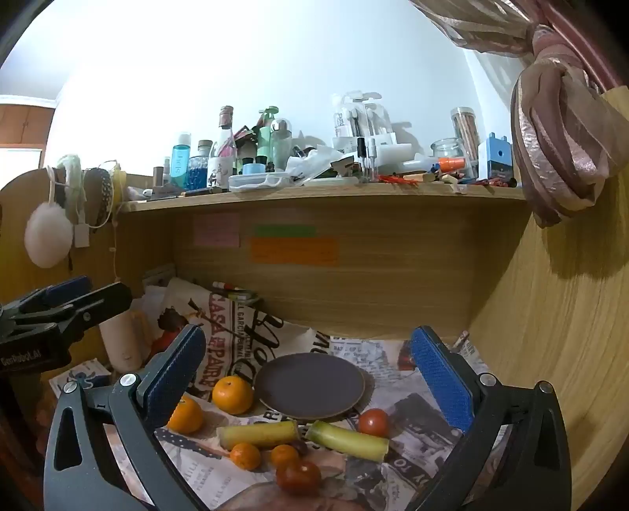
Could you work out the distance between the spot at pixel column 227, row 84 and the dark brown plate seen at column 310, row 385?
A: 45.6 cm
B: 77.5 cm
B: 77.5 cm

From where this photo was taken, how far away is the dark brown plate seen at column 310, row 385?
A: 21.9 cm
B: 40.3 cm
B: 40.3 cm

Depth estimate for the spot at pixel column 306, row 361, please.
A: 4.8 cm
B: 22.1 cm
C: 10.3 cm
D: 47.2 cm
D: 47.2 cm

Check which of the spot at pixel column 372, row 195 and the spot at pixel column 227, row 84 is farther from the camera.
A: the spot at pixel column 227, row 84
B: the spot at pixel column 372, row 195
A: the spot at pixel column 227, row 84

